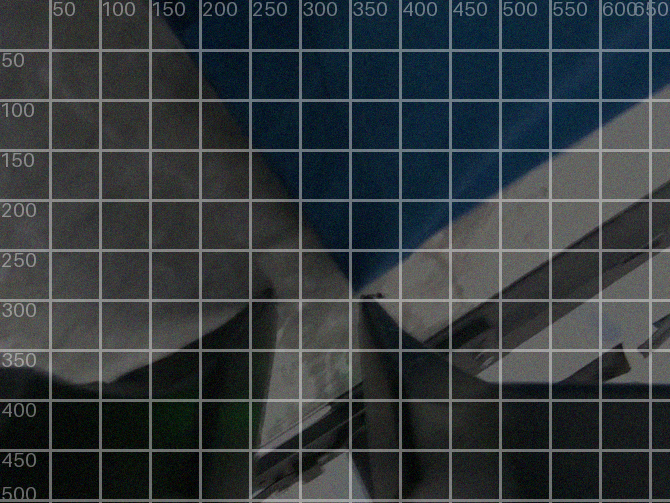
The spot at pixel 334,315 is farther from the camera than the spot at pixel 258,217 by 63 millimetres.
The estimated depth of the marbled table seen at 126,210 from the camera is 100 millimetres.
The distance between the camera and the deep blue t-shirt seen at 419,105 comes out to 112 millimetres.
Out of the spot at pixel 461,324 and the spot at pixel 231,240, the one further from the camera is the spot at pixel 461,324.
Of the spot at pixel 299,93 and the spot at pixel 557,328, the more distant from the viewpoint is the spot at pixel 557,328.
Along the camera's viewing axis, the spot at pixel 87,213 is 96 millimetres out.
